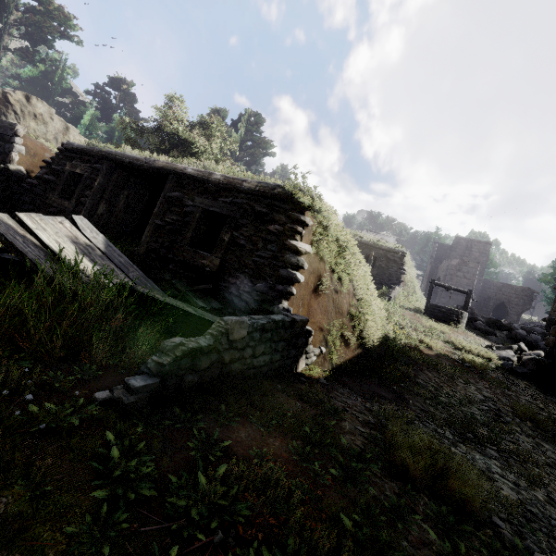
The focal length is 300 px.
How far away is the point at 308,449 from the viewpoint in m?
2.70

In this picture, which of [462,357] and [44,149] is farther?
[44,149]

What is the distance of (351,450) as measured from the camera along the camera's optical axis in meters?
2.99

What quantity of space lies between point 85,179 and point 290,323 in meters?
7.67

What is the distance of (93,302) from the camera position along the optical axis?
10.7ft

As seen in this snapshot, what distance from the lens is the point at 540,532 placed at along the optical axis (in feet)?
9.64

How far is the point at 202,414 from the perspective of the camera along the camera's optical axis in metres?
2.73

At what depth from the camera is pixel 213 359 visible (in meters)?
3.11

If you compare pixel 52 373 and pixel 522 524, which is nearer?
pixel 52 373

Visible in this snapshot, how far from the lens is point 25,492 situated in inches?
58.4

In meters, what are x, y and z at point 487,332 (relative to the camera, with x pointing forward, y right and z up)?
(15.49, 11.04, -2.87)

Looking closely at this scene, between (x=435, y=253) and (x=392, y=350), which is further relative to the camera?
(x=435, y=253)

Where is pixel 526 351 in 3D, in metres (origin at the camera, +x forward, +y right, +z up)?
(11.93, 10.13, -2.96)

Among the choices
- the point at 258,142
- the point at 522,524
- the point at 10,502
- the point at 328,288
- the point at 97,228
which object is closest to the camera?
the point at 10,502

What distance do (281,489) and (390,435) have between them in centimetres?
195

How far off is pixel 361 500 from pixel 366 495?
0.28 meters

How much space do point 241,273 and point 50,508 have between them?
4.30m

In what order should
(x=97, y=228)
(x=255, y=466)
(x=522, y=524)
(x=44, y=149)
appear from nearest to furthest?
(x=255, y=466) → (x=522, y=524) → (x=97, y=228) → (x=44, y=149)

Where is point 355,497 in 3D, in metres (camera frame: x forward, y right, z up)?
(2.42, 0.63, -1.77)

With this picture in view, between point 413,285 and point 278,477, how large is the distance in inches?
769

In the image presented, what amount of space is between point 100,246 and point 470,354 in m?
10.8

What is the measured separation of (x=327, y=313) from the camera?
5942mm

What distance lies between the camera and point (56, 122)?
17.7 metres
